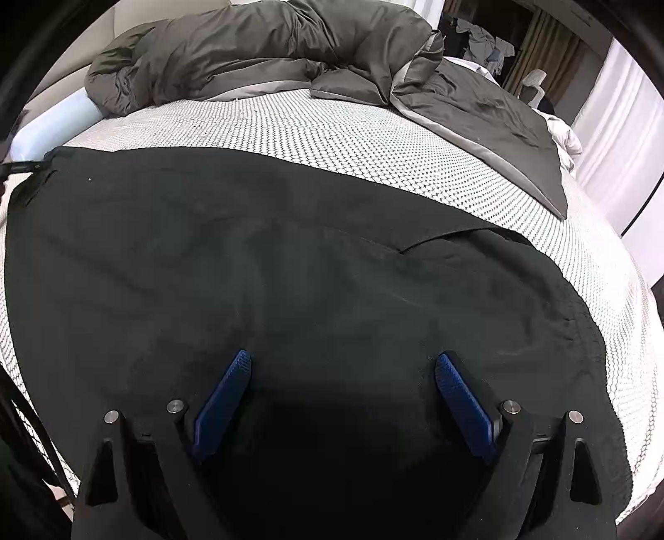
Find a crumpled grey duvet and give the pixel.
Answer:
(270, 54)

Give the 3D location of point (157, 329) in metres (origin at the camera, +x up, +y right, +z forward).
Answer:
(-0.027, -0.106, 0.119)

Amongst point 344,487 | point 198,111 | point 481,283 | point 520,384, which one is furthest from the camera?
point 198,111

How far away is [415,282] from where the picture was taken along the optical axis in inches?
6.32

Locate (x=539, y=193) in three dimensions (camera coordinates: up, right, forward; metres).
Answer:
(0.155, 0.347, 0.325)

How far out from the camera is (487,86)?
1.780 ft

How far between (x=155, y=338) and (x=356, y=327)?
11.7cm

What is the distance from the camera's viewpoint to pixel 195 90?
1.383ft

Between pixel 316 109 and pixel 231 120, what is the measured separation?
160 mm

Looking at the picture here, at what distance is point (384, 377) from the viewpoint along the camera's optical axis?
12.2 cm

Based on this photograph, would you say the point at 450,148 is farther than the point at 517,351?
Yes

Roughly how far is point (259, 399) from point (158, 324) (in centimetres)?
7.6

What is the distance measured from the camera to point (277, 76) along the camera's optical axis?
1.506 ft

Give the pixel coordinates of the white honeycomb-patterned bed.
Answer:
(332, 137)

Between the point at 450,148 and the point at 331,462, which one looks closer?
the point at 331,462

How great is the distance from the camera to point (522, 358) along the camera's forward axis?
13.2 centimetres

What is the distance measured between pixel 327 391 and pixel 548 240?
347 mm

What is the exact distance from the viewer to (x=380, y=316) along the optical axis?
144mm

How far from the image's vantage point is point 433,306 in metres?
0.151
